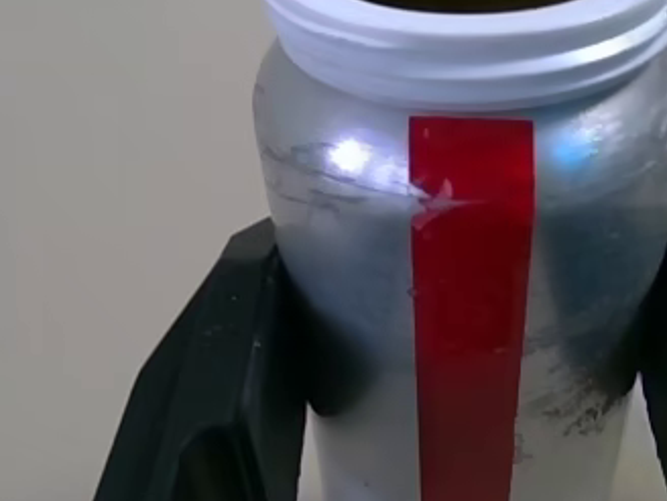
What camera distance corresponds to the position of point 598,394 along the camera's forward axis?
9.8 cm

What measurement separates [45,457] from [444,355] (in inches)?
5.58

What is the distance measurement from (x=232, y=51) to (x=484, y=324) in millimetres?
248

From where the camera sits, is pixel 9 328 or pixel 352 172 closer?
pixel 352 172

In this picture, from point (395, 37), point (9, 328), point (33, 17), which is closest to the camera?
point (395, 37)

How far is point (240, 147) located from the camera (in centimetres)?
27.3

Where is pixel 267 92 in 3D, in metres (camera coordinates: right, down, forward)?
(-0.007, -0.017, 0.088)

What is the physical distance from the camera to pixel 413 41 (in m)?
0.07

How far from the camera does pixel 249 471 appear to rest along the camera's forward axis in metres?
0.08

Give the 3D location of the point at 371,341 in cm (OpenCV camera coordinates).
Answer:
(0.5, 1.0, 9.2)

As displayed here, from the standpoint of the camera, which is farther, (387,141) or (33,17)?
(33,17)

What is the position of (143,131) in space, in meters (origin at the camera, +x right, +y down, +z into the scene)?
(-0.065, -0.041, 0.281)

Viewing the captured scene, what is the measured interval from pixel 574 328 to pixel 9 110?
0.25m

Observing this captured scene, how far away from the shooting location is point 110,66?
30.7 centimetres

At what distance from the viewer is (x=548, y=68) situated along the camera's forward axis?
2.76 inches

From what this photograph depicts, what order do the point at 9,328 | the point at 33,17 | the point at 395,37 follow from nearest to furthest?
the point at 395,37
the point at 9,328
the point at 33,17

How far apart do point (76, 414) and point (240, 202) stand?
81 mm

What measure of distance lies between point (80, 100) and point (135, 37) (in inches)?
1.66

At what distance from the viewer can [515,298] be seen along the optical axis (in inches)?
3.26

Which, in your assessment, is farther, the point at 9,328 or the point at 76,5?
the point at 76,5

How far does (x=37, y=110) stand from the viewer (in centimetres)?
29.0

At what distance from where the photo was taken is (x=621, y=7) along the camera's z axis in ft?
0.23
